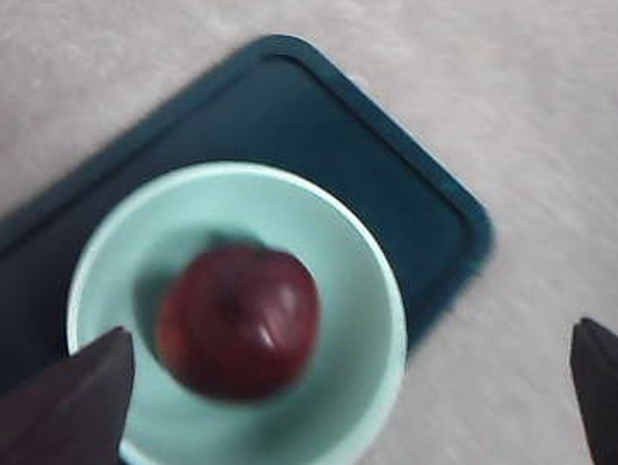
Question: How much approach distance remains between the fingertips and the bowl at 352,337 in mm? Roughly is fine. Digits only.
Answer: 170

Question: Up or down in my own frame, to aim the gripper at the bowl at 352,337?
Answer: down

